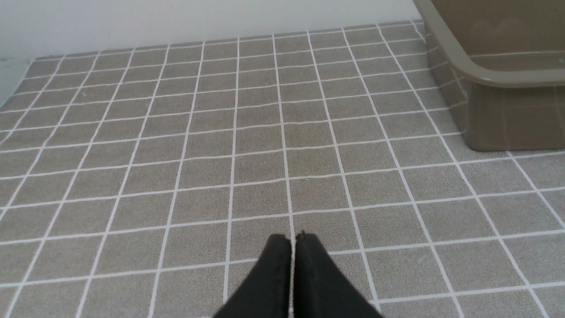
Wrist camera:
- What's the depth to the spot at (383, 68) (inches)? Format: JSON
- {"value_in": 18.4}
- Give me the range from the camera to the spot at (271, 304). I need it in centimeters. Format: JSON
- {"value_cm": 7.8}
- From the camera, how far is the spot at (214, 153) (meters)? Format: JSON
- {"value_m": 0.373}
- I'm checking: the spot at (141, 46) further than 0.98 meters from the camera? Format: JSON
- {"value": false}
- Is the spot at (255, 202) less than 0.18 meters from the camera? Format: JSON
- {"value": false}
